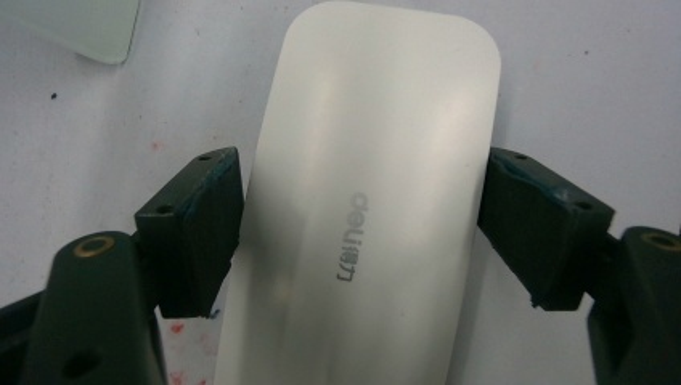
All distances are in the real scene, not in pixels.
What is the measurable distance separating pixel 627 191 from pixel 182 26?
0.548 ft

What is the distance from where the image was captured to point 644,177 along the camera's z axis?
0.374 ft

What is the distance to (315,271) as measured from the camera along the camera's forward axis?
0.089 metres

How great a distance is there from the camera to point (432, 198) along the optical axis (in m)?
0.088

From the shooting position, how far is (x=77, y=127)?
132 mm

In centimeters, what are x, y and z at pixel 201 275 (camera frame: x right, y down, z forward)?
(-2.9, 1.7, 7.3)

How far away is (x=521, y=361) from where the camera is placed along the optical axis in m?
0.116

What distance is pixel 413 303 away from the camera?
0.292 feet

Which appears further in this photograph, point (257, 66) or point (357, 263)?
point (257, 66)

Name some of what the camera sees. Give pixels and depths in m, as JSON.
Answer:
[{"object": "eraser", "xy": [370, 121], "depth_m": 0.089}, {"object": "board", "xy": [82, 26], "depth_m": 0.115}]

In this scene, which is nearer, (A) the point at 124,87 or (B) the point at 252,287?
(B) the point at 252,287

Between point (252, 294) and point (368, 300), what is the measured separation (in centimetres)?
3.0

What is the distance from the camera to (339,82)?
0.090m

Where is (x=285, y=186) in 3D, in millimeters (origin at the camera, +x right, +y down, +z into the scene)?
(-14, -2, 90)

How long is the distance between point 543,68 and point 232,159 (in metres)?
0.107

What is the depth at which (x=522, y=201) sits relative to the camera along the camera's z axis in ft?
0.259

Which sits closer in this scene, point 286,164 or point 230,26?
point 286,164
